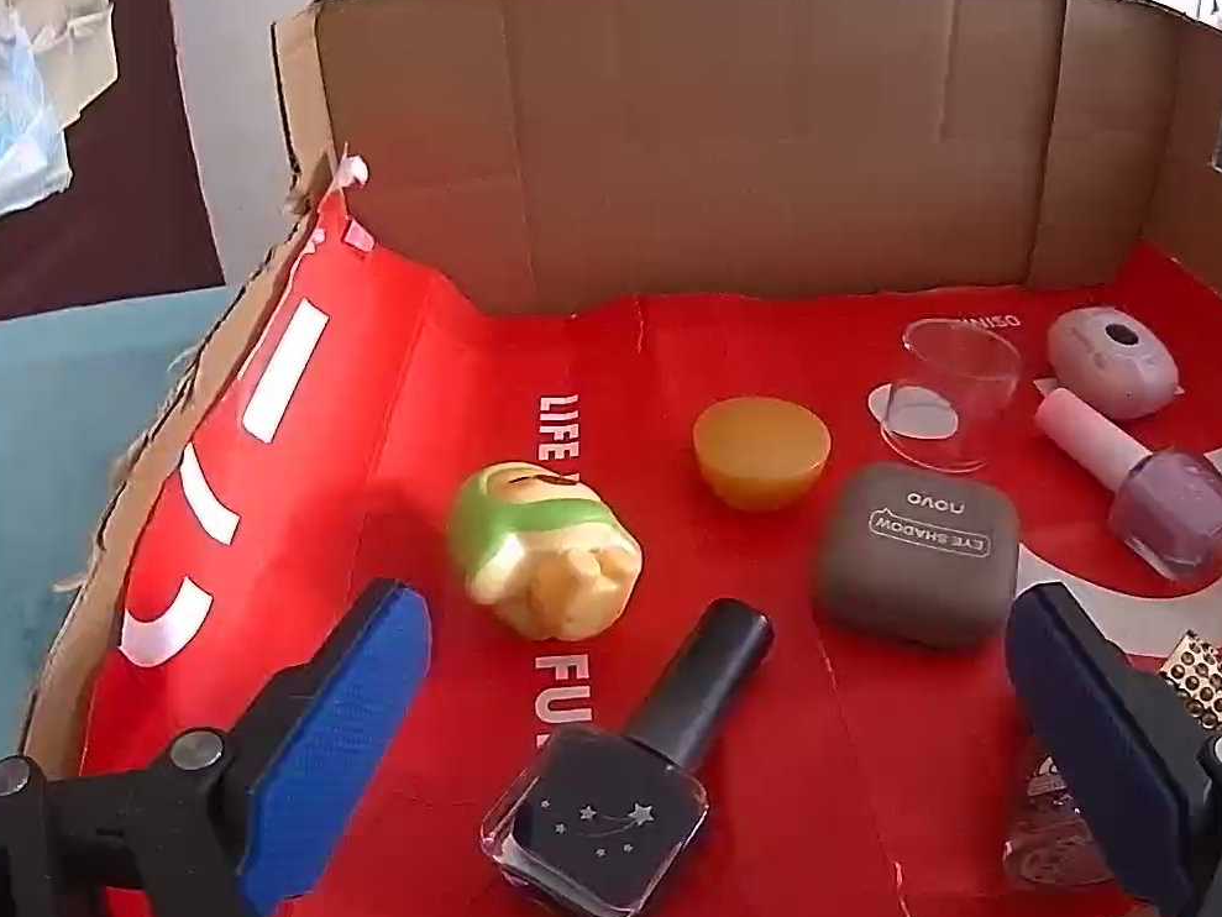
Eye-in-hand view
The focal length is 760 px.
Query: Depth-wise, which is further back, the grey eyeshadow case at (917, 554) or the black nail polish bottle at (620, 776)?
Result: The grey eyeshadow case is the farther one.
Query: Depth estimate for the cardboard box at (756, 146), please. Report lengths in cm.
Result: Its depth is about 27 cm.
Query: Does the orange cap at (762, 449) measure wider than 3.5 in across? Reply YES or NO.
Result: NO
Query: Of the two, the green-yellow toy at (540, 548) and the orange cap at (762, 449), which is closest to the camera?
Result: That's the green-yellow toy.
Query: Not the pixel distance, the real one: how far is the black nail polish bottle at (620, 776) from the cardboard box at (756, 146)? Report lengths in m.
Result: Around 0.22 m.
